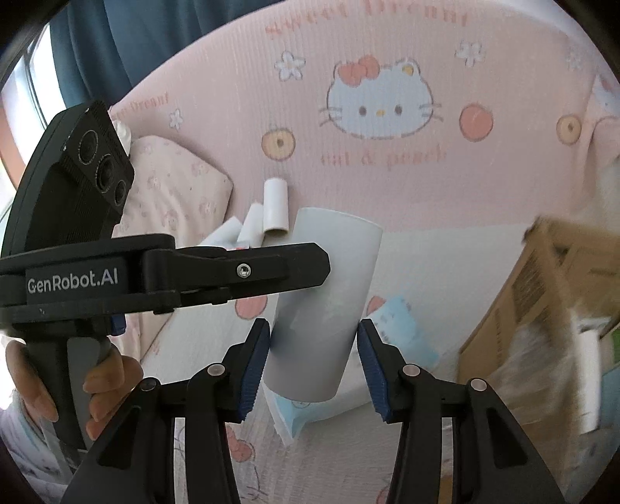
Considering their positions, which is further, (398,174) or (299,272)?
(398,174)

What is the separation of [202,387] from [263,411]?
227 millimetres

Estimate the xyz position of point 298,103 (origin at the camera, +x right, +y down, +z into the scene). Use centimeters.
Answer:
(-2.2, -27.1, 34.1)

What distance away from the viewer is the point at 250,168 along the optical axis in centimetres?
42.8

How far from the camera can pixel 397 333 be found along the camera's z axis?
0.760ft

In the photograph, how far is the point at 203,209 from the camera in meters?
0.41

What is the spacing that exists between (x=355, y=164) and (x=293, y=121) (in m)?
0.13

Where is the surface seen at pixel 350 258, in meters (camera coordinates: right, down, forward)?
(0.017, -0.002, 0.103)

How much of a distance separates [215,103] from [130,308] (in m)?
0.43

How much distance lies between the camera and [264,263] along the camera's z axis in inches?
3.08

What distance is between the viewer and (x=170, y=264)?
58mm

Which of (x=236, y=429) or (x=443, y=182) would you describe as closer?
(x=236, y=429)

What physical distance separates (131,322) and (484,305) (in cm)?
51.0

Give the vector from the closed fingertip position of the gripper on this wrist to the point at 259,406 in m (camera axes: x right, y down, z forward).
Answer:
(-0.063, 0.136, 0.116)

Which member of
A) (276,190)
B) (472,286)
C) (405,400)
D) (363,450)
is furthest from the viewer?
(276,190)

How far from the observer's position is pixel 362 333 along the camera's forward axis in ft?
0.35

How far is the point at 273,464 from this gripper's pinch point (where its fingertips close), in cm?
20.8

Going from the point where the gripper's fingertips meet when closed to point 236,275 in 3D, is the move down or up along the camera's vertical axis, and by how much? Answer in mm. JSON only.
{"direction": "up", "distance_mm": 33}

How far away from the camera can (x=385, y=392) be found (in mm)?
68

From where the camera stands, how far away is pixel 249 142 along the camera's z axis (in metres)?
0.40

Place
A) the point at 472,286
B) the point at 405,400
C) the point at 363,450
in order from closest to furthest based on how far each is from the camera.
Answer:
the point at 405,400, the point at 363,450, the point at 472,286

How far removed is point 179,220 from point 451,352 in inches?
18.94

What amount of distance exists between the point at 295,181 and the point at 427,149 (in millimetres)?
245

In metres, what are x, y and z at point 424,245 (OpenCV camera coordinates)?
(0.177, -0.027, 0.346)

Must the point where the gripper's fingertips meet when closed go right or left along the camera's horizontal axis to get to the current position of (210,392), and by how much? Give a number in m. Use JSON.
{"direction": "left", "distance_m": 0.032}

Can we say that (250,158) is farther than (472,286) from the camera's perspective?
Yes

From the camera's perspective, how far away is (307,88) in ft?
1.05
